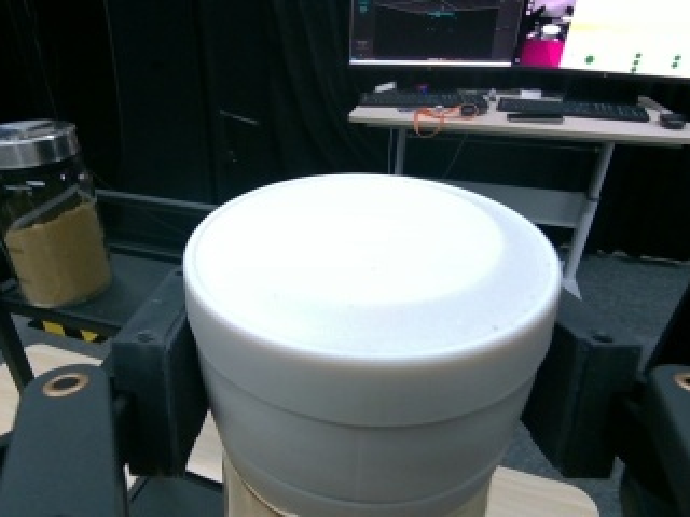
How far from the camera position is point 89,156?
1.72 meters

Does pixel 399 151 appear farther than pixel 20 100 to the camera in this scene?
Yes

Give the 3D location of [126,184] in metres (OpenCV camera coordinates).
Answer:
(-0.876, -0.298, 1.814)

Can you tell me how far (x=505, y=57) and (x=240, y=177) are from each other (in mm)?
1141

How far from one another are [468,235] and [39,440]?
65mm

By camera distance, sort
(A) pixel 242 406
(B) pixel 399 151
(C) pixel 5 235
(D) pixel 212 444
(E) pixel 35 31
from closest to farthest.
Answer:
(A) pixel 242 406 → (C) pixel 5 235 → (D) pixel 212 444 → (E) pixel 35 31 → (B) pixel 399 151

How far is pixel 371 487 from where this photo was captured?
0.06 metres

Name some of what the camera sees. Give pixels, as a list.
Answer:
- glass jar [48,216]

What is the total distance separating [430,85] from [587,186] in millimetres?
782

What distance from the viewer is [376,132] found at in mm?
2298

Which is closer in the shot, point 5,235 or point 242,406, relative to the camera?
point 242,406

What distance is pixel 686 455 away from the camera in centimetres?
5.5

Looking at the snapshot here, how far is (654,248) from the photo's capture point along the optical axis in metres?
2.30

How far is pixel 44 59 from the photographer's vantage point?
1320 mm

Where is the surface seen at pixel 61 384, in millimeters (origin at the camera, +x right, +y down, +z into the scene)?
(-40, 18, 63)

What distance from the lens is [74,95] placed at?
5.280 feet

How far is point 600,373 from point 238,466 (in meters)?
0.06

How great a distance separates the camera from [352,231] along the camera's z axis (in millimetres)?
76
